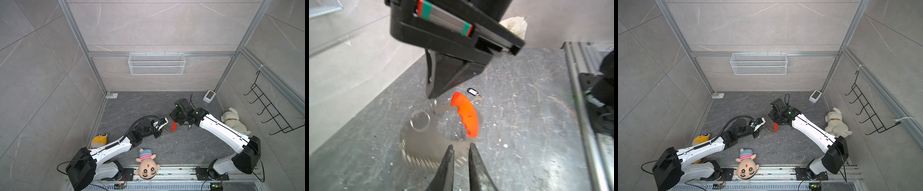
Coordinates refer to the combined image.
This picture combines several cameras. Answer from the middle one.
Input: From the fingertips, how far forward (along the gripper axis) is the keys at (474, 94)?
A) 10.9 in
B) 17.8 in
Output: A
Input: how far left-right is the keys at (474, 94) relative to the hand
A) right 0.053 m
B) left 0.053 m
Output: A
